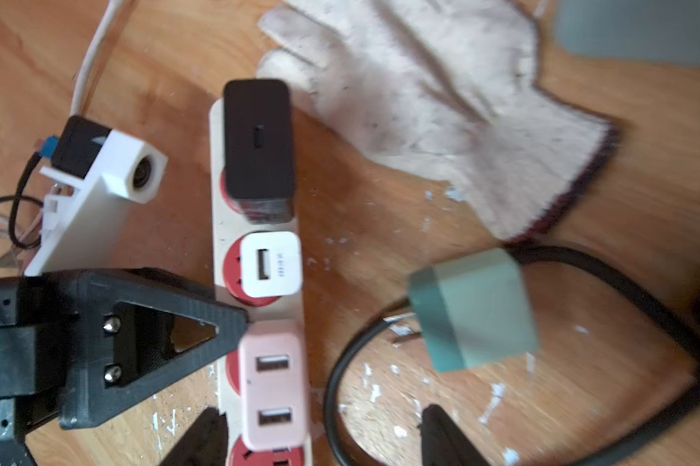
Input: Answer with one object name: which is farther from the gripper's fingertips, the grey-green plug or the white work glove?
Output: The white work glove.
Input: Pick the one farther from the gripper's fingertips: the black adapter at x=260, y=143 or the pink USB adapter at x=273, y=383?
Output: The black adapter.
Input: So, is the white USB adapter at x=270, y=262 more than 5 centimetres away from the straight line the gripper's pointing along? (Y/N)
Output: N.
